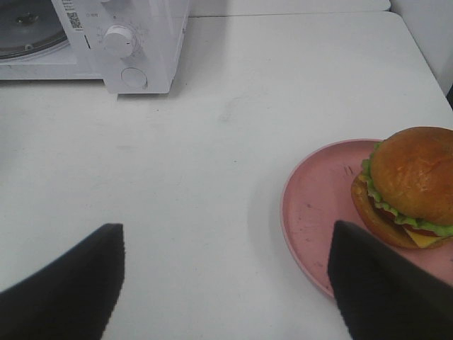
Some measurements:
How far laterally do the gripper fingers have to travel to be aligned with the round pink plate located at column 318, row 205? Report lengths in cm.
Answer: 10.9 cm right
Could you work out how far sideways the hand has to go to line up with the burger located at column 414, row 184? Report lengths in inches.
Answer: 6.8 in right
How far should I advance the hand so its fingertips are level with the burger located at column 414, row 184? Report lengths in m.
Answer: 0.184 m
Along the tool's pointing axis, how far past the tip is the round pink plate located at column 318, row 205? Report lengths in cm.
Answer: 24.9 cm
